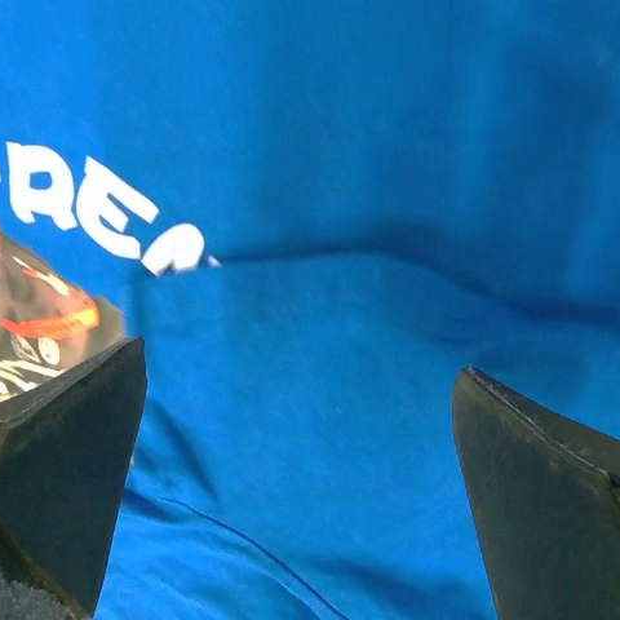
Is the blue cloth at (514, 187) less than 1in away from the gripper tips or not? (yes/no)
No
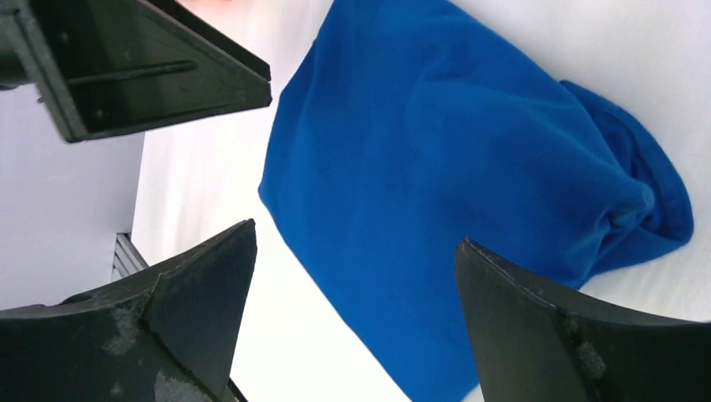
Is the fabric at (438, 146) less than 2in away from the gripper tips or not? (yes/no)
No
